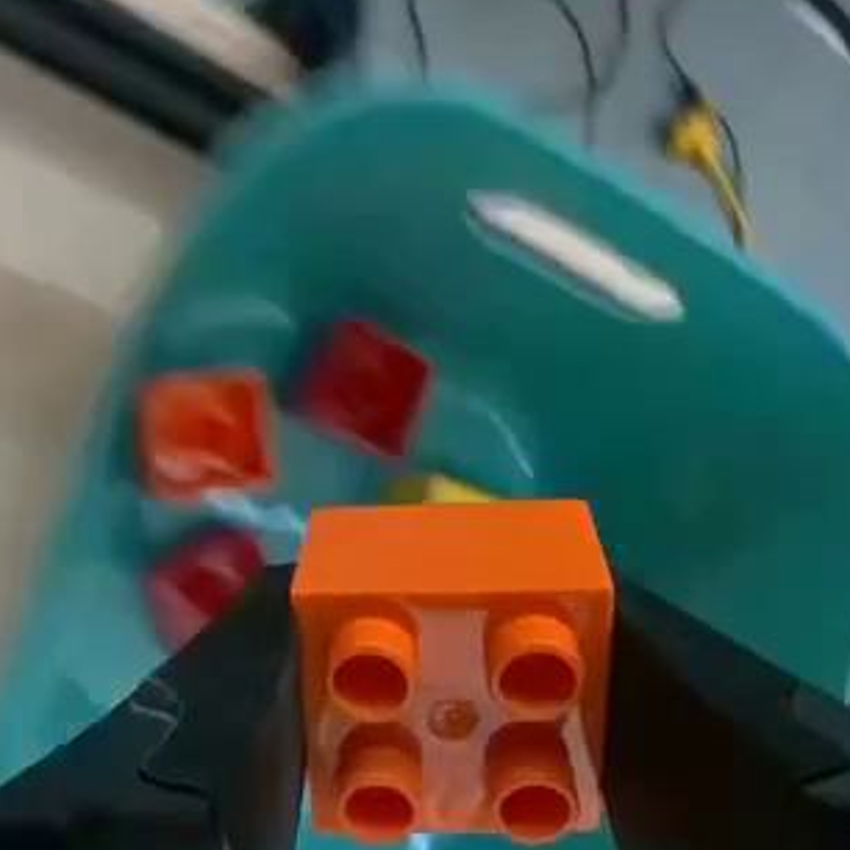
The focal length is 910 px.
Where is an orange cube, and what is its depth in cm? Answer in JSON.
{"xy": [448, 593], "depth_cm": 8.8}
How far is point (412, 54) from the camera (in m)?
1.233
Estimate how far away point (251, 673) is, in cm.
7.7
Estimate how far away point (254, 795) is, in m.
0.069
